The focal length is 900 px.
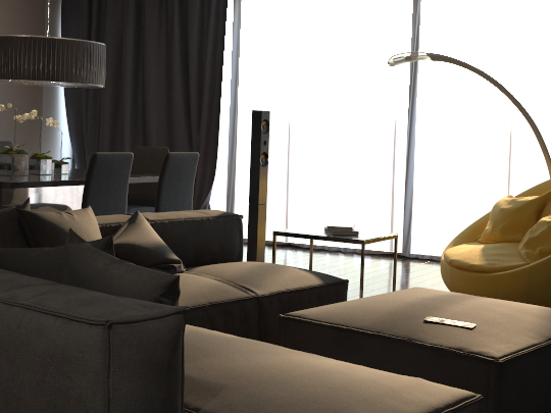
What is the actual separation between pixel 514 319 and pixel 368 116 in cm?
498

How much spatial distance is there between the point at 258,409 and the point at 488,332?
4.17 feet

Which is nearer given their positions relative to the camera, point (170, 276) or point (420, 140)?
point (170, 276)

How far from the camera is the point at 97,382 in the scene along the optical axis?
2.28 metres

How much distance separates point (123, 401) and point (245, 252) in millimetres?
6158

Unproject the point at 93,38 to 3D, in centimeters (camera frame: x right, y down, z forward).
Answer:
(-187, -175, 949)

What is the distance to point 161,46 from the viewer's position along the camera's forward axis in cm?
923

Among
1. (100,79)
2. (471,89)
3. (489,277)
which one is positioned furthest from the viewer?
(471,89)

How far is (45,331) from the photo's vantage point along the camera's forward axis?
7.91ft

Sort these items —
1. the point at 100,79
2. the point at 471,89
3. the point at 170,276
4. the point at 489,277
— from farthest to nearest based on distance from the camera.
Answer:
the point at 471,89
the point at 100,79
the point at 489,277
the point at 170,276

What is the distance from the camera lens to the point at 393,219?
27.4 feet

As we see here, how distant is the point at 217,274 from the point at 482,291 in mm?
1778

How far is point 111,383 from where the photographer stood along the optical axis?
2276 mm

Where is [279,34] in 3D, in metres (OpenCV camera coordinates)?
(0.04, -1.68, 8.75)

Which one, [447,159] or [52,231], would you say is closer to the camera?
[52,231]

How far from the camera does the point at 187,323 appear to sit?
12.8ft

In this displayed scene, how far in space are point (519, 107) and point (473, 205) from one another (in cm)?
156

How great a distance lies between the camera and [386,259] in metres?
8.23

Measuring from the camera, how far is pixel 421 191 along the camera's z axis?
8.23 metres

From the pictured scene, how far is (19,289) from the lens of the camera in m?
2.64

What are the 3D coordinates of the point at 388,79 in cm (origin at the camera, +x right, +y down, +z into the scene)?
(106, -119, 830)

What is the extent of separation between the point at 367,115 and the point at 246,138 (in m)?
1.30

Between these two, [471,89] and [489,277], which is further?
[471,89]
